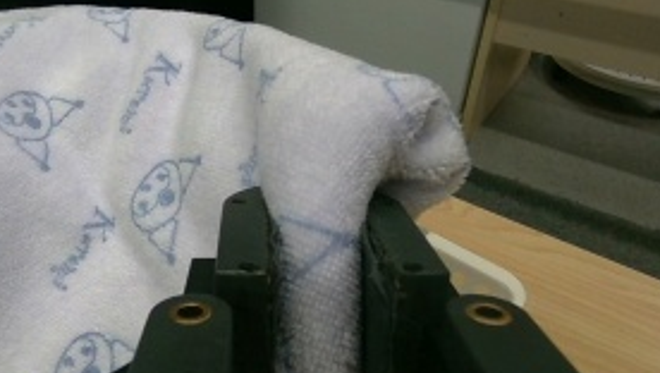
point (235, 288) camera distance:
2.9 inches
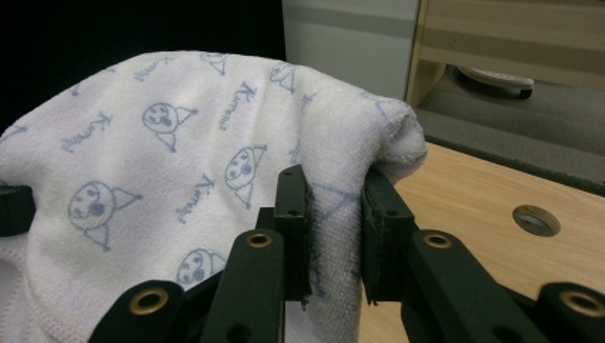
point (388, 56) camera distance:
54.2 inches
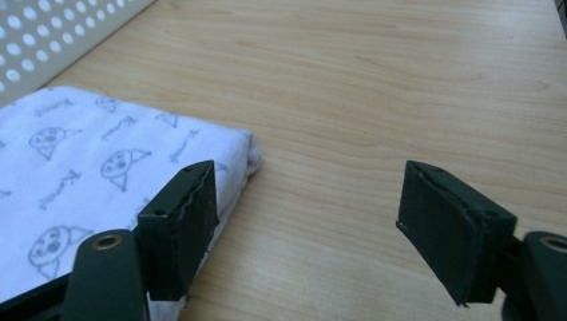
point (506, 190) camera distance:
6.4 inches
